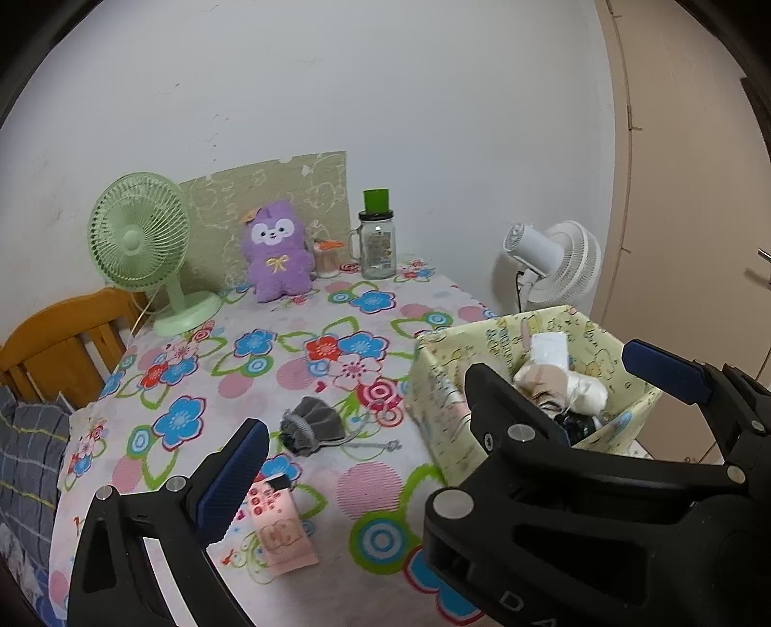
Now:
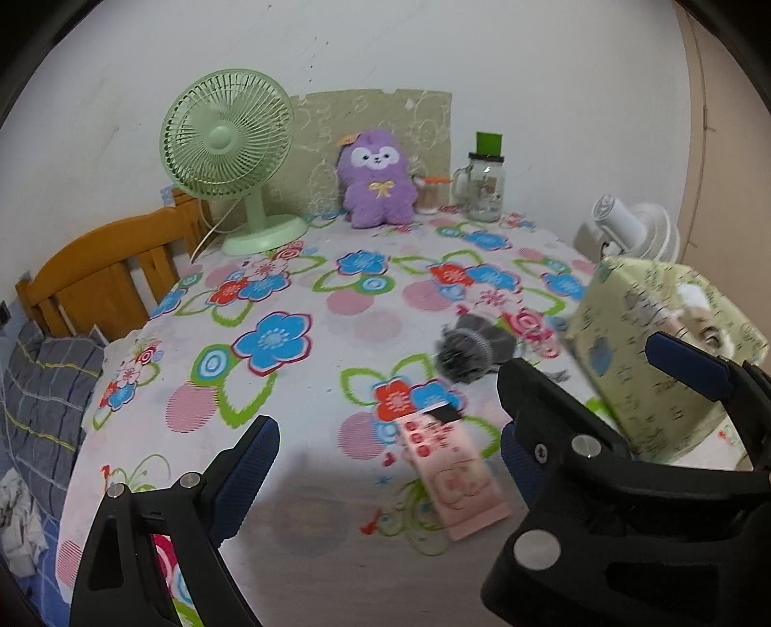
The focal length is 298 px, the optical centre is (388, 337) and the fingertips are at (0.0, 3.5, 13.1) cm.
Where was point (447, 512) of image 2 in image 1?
[270, 555]
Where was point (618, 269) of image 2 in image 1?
[425, 349]
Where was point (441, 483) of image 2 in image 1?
[266, 535]
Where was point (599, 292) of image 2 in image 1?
[416, 369]
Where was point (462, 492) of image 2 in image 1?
[281, 542]
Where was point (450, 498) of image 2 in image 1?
[272, 546]
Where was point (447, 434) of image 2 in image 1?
[276, 499]
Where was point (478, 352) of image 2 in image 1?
[301, 435]
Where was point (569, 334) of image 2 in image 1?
[407, 404]
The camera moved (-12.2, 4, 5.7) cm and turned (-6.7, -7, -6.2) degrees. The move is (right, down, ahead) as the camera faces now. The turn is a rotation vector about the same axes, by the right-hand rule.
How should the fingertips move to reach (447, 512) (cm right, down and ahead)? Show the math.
Match in image 1: (270, 555)
Lens distortion: too large to triangulate
Depth by eye: about 14.9 cm
Right of the camera: about 3.4 cm
Down from the camera: about 10.2 cm
Offset = (right, down, depth) - fingertips = (3.4, 10.2, 14.9) - (0.0, 3.5, 13.1) = (3.4, 6.7, 1.8) cm
Would closing now pinch that exact spot? no
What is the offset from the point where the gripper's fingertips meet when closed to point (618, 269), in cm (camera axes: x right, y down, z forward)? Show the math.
Match in image 1: (425, 349)
Lens distortion: too large to triangulate
Depth by eye: about 17.7 cm
Right of the camera: about 17.9 cm
Down from the camera: about -5.3 cm
Offset = (right, down, depth) - fingertips = (17.9, -5.3, 17.7) - (0.0, 3.5, 13.1) = (17.9, -8.8, 4.6) cm
Would closing now pinch that exact spot? no
